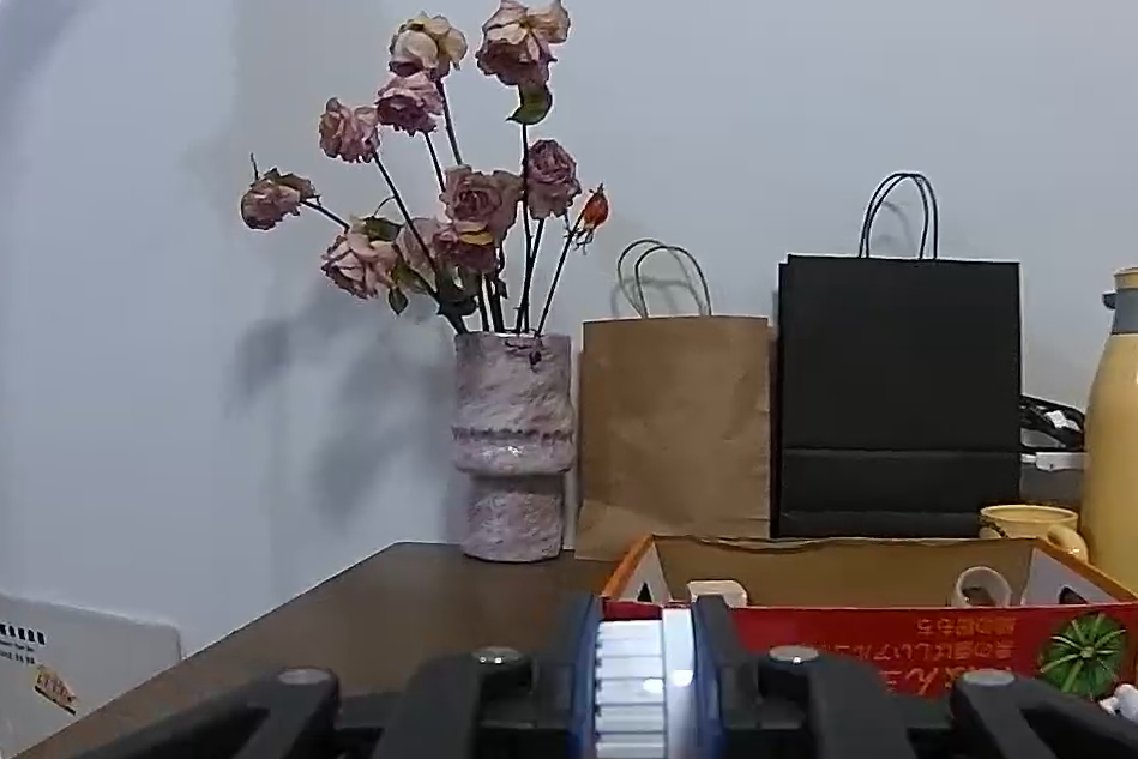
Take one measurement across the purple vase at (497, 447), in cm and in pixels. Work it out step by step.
True span ≈ 12.5 cm
Endpoints: (453, 447), (573, 447)
Span in pixels = 573 − 453 = 120 px
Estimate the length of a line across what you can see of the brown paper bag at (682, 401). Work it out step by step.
True span ≈ 20.7 cm
Endpoints: (579, 399), (768, 403)
Span in pixels = √((768 − 579)² + (403 − 399)²) = 189 px
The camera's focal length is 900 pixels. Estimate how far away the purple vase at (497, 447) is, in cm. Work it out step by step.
Distance = focal length × true span ÷ span in pixels = 900 × 12.5 ÷ 120 = 93.8 cm
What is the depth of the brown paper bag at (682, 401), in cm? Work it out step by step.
Distance = focal length × true span ÷ span in pixels = 900 × 20.7 ÷ 189 = 98.6 cm
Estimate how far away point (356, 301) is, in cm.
104.1
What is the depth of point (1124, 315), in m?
0.78
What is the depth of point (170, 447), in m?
1.07
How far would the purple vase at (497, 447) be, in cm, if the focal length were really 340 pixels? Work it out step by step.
Distance = focal length × true span ÷ span in pixels = 340 × 12.5 ÷ 120 = 35.4 cm
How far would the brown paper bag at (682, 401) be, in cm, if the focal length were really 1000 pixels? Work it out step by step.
Distance = focal length × true span ÷ span in pixels = 1000 × 20.7 ÷ 189 = 109.5 cm
